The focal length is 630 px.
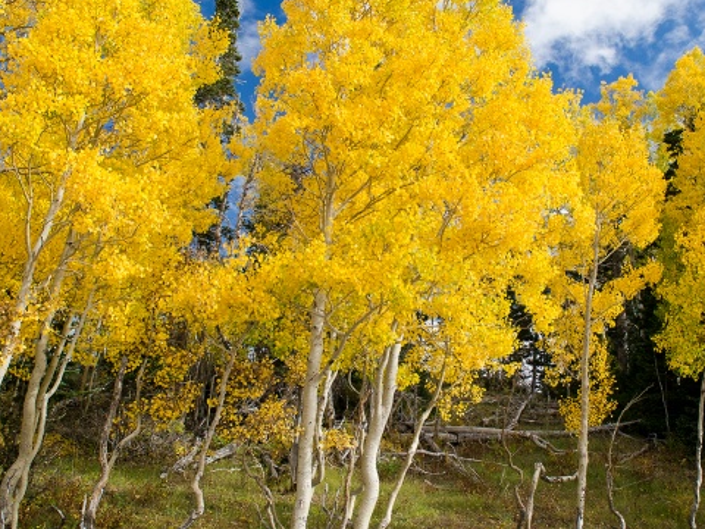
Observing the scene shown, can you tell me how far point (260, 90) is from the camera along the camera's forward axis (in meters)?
10.2

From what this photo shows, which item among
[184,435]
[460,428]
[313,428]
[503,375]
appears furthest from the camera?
[503,375]

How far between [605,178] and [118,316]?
10.7 m

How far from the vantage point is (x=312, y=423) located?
9220mm

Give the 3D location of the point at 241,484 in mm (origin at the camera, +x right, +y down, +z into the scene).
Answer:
(-2813, 5648, 16924)

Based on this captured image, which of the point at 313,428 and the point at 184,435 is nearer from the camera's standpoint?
the point at 313,428

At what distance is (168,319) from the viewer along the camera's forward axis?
10768mm

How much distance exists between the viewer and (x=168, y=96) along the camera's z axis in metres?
9.31

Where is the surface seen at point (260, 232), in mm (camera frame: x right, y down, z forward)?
(-1552, -554, 10977)

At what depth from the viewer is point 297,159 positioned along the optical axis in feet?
33.7

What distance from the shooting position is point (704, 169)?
712 inches

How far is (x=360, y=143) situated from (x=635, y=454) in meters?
16.9

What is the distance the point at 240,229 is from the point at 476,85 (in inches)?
506

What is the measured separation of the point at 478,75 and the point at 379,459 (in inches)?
538

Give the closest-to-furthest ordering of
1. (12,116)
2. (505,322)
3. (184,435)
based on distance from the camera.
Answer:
(12,116)
(505,322)
(184,435)

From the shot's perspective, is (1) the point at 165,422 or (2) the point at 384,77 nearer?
(2) the point at 384,77

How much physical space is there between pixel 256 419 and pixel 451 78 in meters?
6.31

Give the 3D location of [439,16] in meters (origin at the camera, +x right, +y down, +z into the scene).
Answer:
(1.51, -4.25, 10.51)

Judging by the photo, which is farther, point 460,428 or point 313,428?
point 460,428

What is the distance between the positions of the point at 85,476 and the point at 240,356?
6.29 metres

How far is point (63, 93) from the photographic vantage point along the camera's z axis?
331 inches

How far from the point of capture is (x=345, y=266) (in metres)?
7.97

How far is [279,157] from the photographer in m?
10.3
